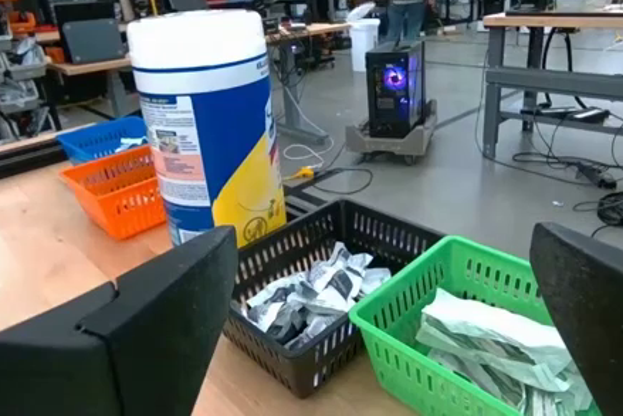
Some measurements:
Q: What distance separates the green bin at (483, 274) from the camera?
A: ~31.3 cm
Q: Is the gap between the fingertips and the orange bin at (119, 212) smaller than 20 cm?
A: no
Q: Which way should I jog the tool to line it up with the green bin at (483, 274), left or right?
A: right
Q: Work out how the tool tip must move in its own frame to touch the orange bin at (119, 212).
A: left by 22.3 cm; down by 14.5 cm; forward by 30.0 cm
